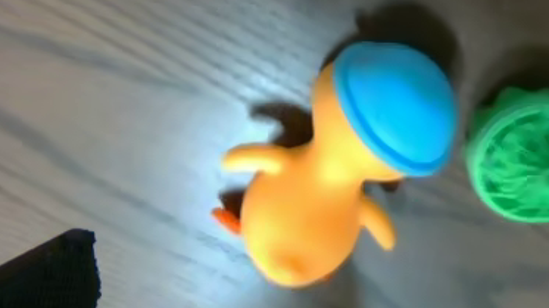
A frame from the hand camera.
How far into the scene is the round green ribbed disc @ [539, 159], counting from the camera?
The distance between the lens and the round green ribbed disc @ [539, 159] is 18.2 cm.

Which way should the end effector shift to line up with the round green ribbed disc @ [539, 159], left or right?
For alignment with the round green ribbed disc @ [539, 159], the direction of travel is right.

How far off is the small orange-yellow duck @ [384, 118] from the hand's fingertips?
Distance from the claw tips to the small orange-yellow duck @ [384, 118] is estimated at 7.1 cm.

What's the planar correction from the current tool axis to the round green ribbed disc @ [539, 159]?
Aligning the claw with the round green ribbed disc @ [539, 159] in the gripper's own frame takes 8.5 cm right and 3.2 cm down.

